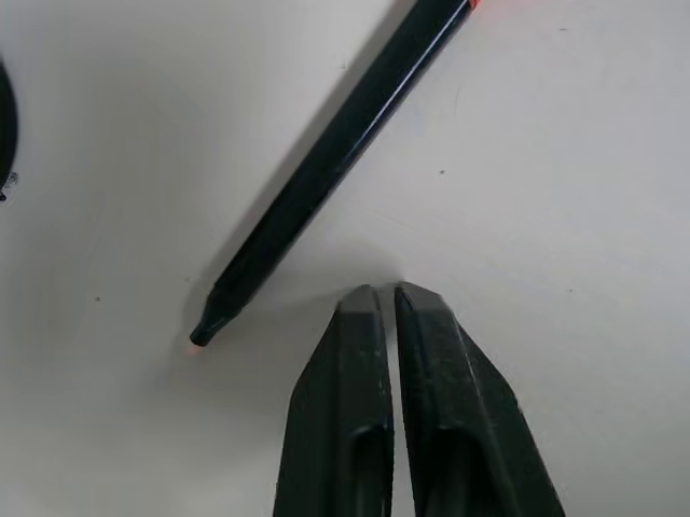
Determine whether pixel column 463, row 89 is positioned at a distance of less than 2in from the camera. Reply YES or NO.
NO
For the log: distance between pixel column 419, row 493 and pixel column 526, row 73? Use inches.
about 3.1in
Find the distance between pixel column 607, row 186 and the camera. Use inches.
about 3.4in
Estimate the distance that separates pixel column 463, row 89 and pixel column 431, row 177. Use inches.
about 0.7in
What is the depth value of pixel column 456, row 213? Use inches.
about 3.6in
the depth at pixel column 419, row 493? Use inches.
about 2.7in
Give the depth of pixel column 526, row 73 relative to the camera. Use inches.
about 3.3in
Estimate the camera's range to pixel column 435, row 325. Use inches.
about 3.0in
